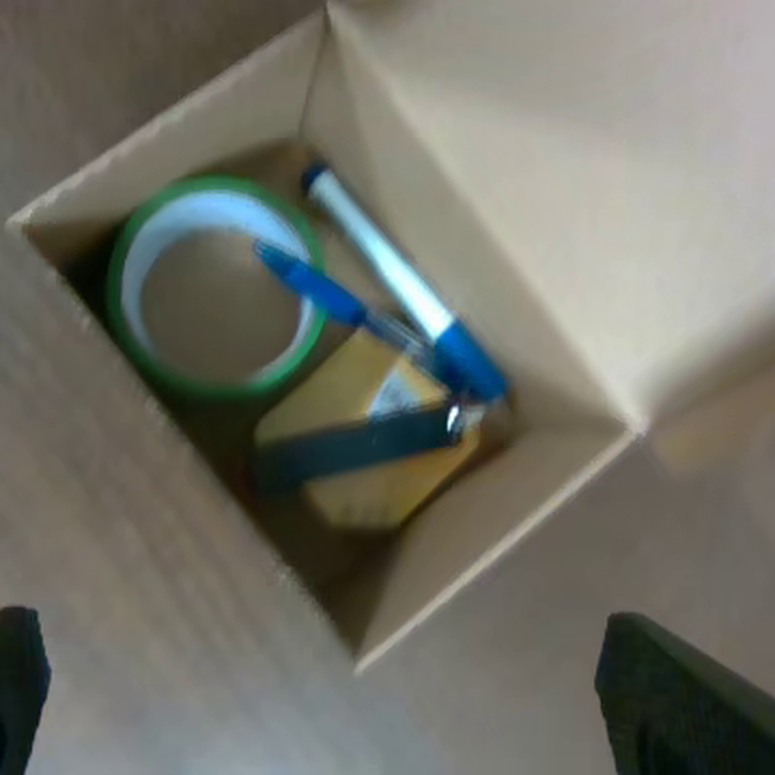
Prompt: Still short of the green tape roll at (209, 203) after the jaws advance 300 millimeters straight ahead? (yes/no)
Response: no

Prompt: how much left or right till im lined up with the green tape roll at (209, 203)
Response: 2.0 inches to the left

